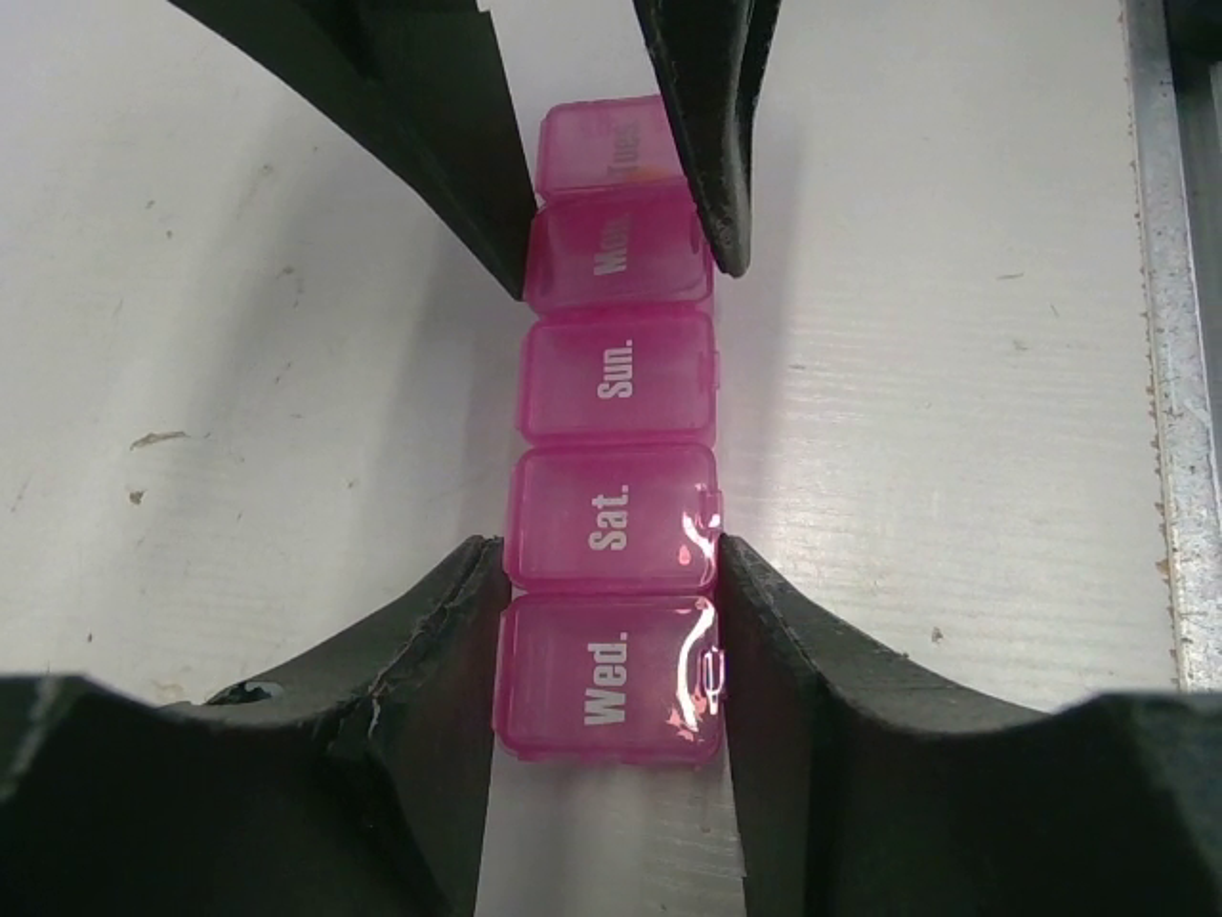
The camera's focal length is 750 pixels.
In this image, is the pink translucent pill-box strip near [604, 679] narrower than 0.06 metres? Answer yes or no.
Yes
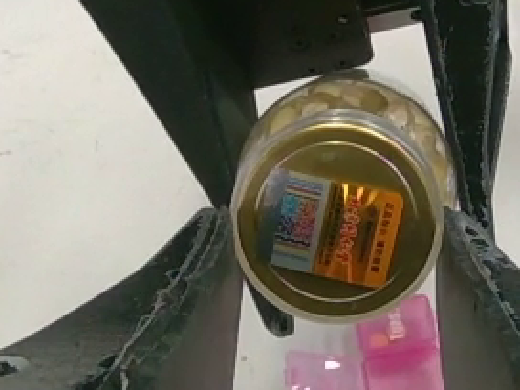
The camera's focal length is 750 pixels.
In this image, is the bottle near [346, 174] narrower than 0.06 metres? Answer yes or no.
Yes
